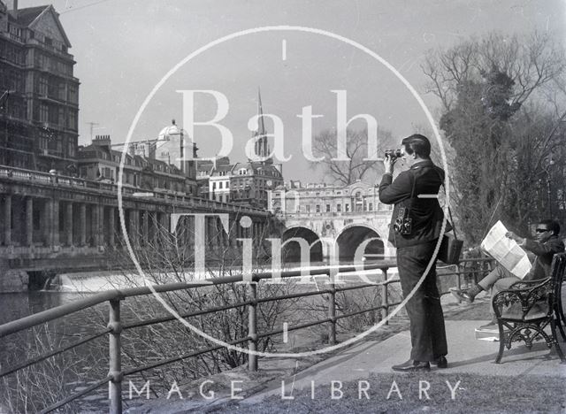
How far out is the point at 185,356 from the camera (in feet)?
13.9

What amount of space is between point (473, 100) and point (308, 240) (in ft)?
168

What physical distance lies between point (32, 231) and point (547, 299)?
130 feet

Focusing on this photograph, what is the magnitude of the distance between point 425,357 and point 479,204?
20.5 m

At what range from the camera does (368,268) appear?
758 cm

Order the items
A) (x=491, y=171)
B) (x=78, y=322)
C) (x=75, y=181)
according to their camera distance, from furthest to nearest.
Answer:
1. (x=75, y=181)
2. (x=491, y=171)
3. (x=78, y=322)

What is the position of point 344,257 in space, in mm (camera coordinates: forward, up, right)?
(75438, -5851, 7072)

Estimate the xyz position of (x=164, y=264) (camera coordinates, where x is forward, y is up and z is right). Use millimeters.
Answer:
(10055, -875, -1824)

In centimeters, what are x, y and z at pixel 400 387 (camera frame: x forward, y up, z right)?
(416, -115, 74)

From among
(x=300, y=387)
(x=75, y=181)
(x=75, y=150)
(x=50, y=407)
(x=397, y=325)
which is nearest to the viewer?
(x=50, y=407)

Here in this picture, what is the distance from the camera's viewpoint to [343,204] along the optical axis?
7525cm

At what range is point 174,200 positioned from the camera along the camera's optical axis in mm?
47156

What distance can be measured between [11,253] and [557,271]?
3533cm

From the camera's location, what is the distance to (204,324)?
8609 millimetres

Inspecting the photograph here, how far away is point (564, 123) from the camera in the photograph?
25234mm

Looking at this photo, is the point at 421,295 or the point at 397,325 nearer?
the point at 421,295

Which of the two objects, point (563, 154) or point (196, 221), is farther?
point (563, 154)

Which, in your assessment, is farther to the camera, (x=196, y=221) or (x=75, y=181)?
(x=75, y=181)

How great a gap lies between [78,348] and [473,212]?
1651 centimetres

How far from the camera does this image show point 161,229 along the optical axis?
34.7 feet

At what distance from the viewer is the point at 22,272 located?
33.6 meters

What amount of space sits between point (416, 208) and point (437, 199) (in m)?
0.20

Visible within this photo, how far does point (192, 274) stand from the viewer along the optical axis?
10.4 m
